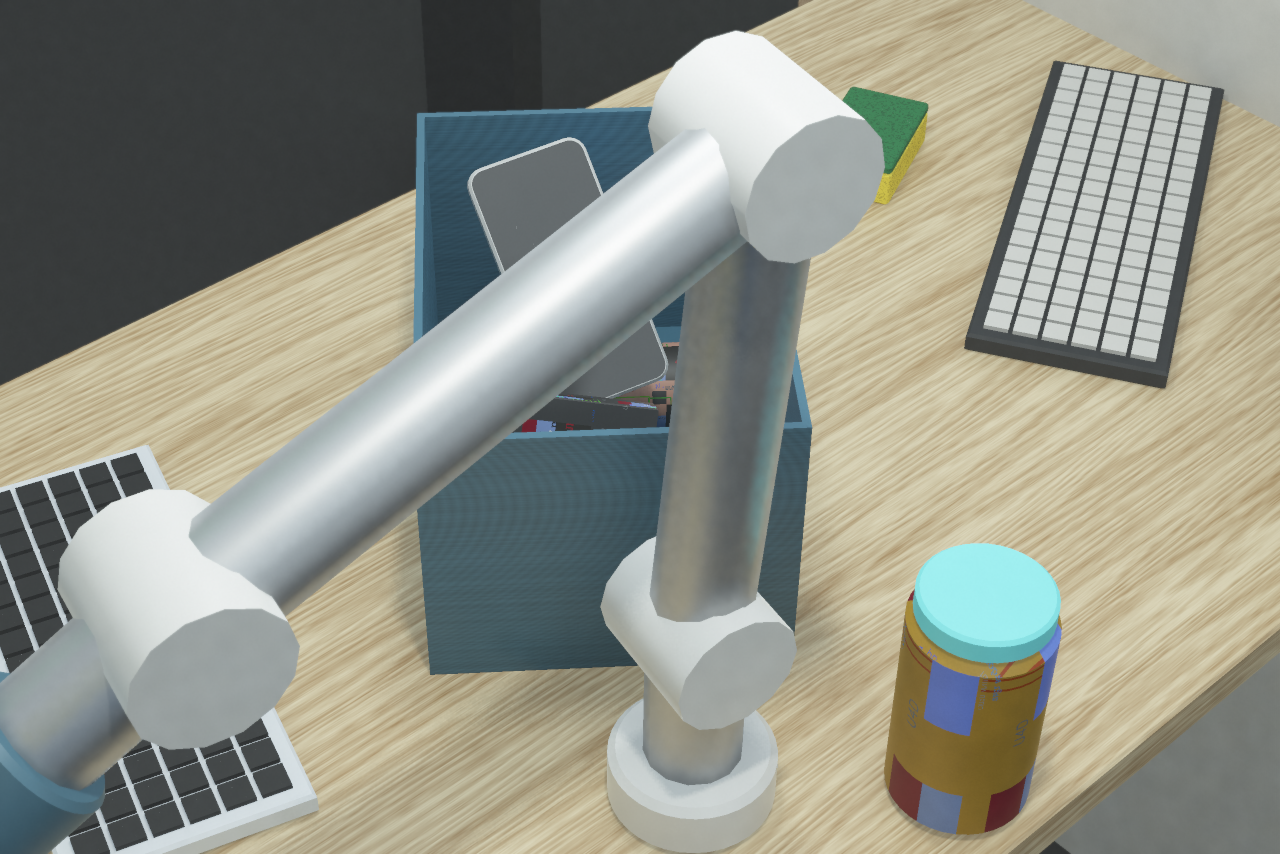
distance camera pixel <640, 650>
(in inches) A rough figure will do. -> Approx. 40in
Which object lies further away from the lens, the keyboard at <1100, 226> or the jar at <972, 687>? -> The keyboard
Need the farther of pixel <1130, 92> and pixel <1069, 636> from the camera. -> Pixel <1130, 92>
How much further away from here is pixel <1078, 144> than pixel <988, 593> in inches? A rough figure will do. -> Approx. 21in
